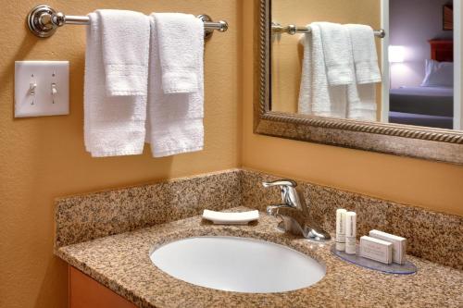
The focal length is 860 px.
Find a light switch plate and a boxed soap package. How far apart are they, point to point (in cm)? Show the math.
Light switch plate: at (42, 88), depth ≈ 171.8 cm
Boxed soap package: at (395, 244), depth ≈ 165.0 cm
Gap across the image ≈ 75.5 cm
Depth gap = 171.8 - 165.0 = 6.8 cm
Straight-line distance = √(gap across the image² + depth gap²) = √(75.5² + 6.8²) = 75.8 cm
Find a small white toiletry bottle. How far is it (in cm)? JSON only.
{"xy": [350, 232], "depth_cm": 170.6}
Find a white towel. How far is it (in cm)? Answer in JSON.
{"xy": [109, 111], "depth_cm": 171.4}
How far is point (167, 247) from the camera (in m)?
1.821
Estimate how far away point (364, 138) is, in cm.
177.6
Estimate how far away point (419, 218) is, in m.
1.681
